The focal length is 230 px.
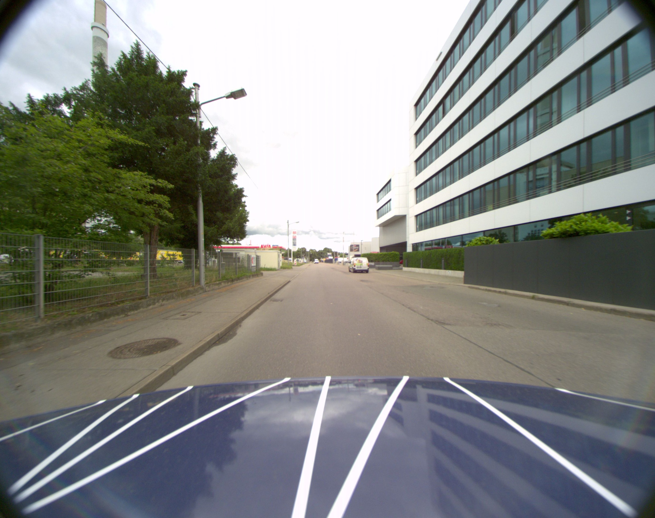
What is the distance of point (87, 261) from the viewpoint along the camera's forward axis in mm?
5662

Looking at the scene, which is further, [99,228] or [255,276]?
[255,276]

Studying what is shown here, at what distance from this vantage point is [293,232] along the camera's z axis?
67.8 meters

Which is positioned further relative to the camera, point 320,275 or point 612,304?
point 320,275

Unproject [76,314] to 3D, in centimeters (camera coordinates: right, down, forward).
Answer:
(-566, 118, 515)

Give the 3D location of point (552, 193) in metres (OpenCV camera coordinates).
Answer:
(12.30, -3.74, 12.64)

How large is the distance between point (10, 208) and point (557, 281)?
1385 cm

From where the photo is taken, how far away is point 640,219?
29.4 meters

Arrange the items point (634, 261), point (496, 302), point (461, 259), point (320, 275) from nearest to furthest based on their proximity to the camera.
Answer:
point (634, 261) → point (496, 302) → point (461, 259) → point (320, 275)

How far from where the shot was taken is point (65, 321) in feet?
15.2

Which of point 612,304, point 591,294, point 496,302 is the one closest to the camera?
point 612,304

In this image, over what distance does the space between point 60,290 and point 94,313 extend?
0.79m

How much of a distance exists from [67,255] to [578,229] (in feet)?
43.4

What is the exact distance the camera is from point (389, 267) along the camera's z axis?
1234 inches

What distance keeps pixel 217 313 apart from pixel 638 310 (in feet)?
35.3

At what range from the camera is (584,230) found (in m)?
6.58

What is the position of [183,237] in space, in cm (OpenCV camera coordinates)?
(-928, -150, 1468)

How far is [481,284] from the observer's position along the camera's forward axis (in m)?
10.7

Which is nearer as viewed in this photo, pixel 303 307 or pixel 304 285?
pixel 303 307

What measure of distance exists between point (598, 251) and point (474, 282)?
16.4ft

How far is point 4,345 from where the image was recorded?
11.4ft

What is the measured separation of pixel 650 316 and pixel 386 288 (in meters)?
8.35

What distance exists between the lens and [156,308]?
22.0 feet
